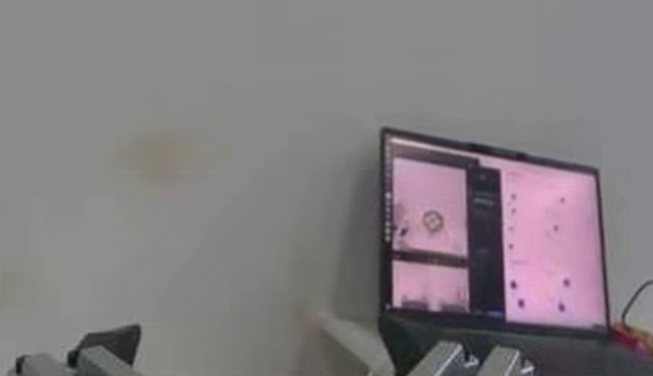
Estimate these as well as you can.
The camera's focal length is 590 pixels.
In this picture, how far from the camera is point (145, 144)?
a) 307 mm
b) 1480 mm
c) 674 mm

c

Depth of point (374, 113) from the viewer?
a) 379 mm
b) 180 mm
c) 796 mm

c

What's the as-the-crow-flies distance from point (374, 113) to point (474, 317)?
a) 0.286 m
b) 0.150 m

a

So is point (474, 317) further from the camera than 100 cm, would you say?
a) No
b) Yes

a

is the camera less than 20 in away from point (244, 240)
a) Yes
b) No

b

